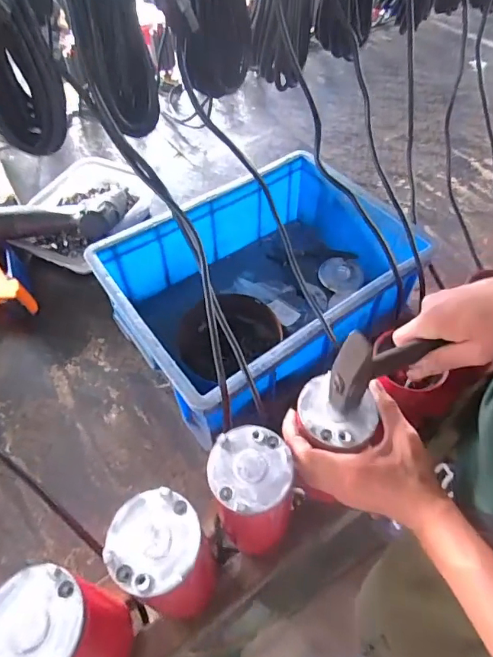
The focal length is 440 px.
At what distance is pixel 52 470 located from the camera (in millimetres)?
593

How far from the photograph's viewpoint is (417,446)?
417mm

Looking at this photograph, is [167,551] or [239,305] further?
[239,305]

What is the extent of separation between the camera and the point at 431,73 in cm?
119.3

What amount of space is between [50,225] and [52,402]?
289 mm

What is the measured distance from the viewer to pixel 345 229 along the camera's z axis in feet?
2.48

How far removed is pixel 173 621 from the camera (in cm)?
49.7

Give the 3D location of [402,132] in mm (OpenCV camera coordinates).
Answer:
(386, -488, 1050)

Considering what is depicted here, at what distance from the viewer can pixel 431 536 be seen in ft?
1.27

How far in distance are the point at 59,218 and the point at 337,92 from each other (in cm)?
84.7

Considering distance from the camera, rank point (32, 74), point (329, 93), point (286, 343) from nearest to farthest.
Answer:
point (32, 74)
point (286, 343)
point (329, 93)

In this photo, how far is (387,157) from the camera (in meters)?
0.99

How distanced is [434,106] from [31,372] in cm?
112.8

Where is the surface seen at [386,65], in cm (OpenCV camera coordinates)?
(42.2, -79.1, 125.7)

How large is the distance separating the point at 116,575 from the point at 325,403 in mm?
226

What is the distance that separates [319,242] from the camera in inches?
30.86

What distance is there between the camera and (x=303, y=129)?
1.06 meters

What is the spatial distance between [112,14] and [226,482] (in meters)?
0.42

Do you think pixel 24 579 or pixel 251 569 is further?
pixel 251 569

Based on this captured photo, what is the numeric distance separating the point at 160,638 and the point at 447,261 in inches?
28.33

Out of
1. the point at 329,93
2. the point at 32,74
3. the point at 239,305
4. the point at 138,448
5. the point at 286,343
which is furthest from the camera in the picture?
the point at 329,93

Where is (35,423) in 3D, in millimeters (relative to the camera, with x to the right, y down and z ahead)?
(-289, 126, 633)

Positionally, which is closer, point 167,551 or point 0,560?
point 167,551
